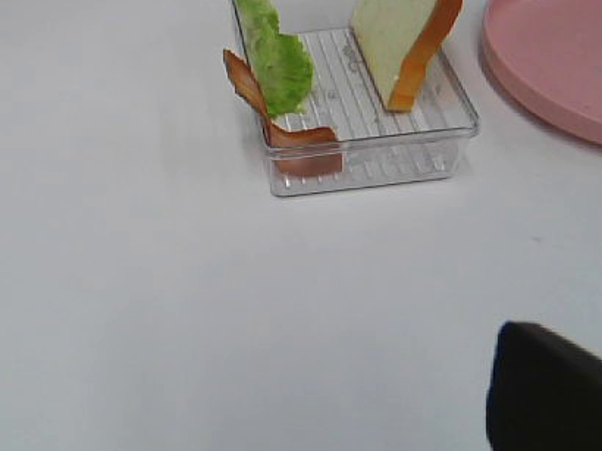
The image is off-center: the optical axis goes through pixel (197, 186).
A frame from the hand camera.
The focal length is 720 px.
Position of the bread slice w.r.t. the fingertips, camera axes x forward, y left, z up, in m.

(0.374, -0.143, 0.150)

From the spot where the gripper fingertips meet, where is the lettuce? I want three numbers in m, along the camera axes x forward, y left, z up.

(0.390, -0.058, 0.120)

